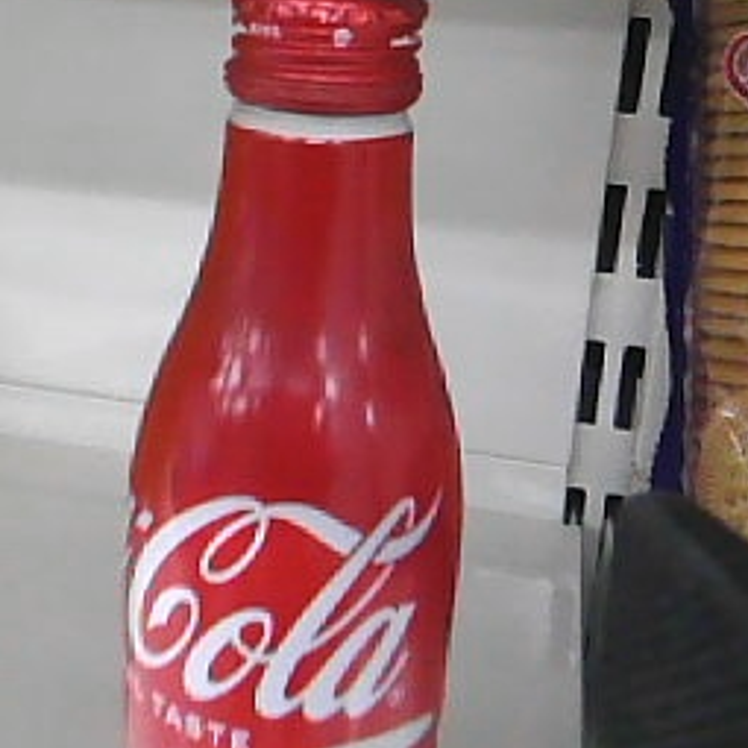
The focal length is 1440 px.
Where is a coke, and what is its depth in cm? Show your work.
Position in the image: (297, 473)
Opposite edges: (133, 478), (458, 486)
Size in pixels = √((458 - 133)² + (486 - 478)²) = 325 px
Actual size ≈ 4.8 cm
Distance = focal length · actual size / size in pixels = 1440 · 4.8 / 325 = 21.3 cm
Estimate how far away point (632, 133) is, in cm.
42.5
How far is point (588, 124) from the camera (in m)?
0.426
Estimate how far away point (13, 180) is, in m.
0.480
